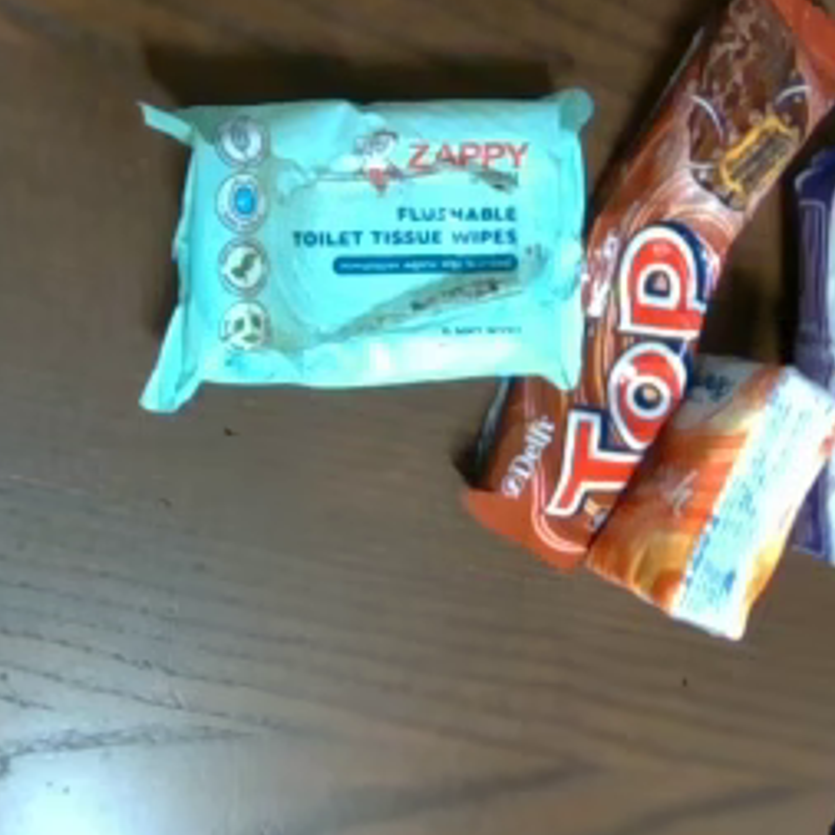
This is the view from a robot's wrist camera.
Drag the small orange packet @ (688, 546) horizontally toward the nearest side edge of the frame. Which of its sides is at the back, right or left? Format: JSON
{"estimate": "left"}
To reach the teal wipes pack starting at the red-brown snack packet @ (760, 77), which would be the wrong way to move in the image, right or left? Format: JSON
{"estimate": "right"}
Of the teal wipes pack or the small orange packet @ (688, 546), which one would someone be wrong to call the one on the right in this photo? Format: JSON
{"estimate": "the teal wipes pack"}
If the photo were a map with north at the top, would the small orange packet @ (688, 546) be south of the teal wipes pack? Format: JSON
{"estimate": "yes"}
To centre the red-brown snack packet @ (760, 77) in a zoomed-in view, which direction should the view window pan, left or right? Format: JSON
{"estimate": "right"}
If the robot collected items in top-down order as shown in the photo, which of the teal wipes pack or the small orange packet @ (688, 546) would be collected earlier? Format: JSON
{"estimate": "the teal wipes pack"}
